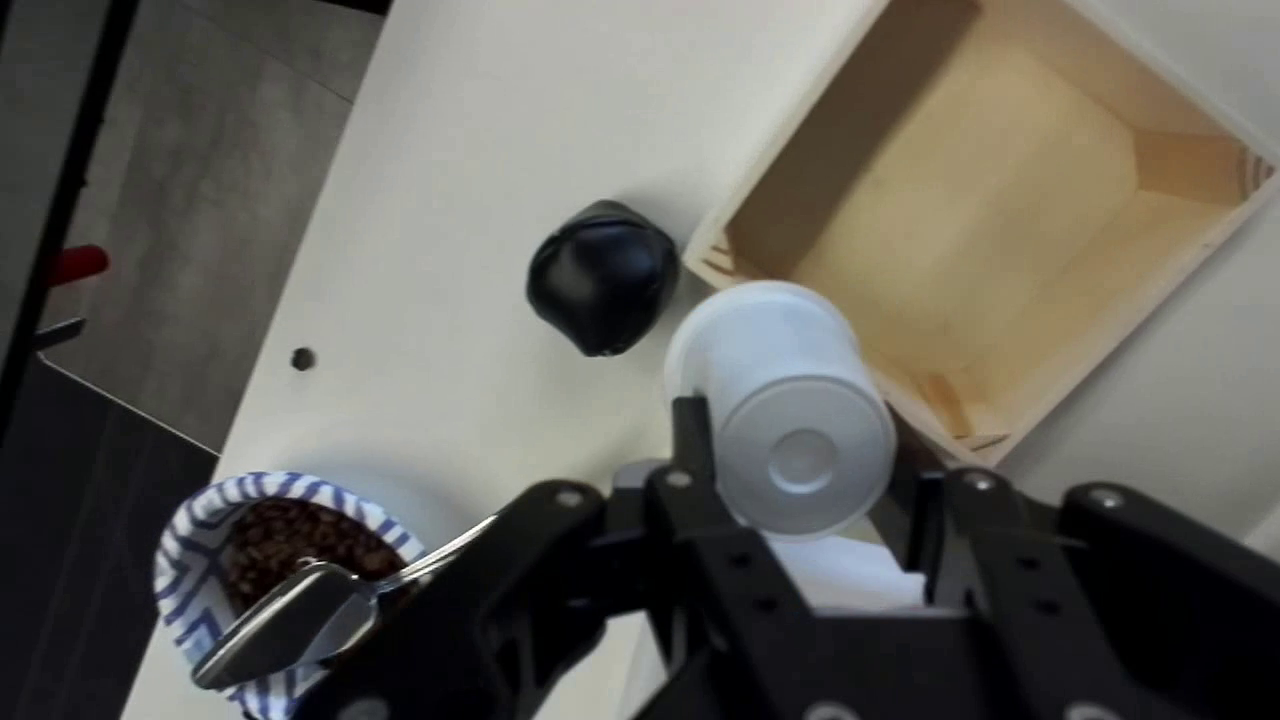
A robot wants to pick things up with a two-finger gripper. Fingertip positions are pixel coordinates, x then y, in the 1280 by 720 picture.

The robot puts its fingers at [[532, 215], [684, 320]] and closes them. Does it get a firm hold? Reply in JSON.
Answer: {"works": true}

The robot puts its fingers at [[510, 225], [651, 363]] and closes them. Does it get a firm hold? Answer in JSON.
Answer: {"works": true}

